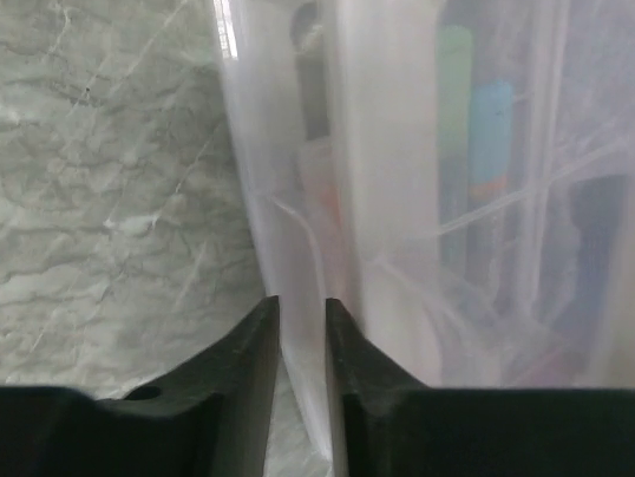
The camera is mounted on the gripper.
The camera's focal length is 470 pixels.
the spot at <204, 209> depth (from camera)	16.7 cm
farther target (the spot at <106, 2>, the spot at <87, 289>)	the spot at <87, 289>
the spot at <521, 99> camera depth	24.4 cm
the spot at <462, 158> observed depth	23.0 cm
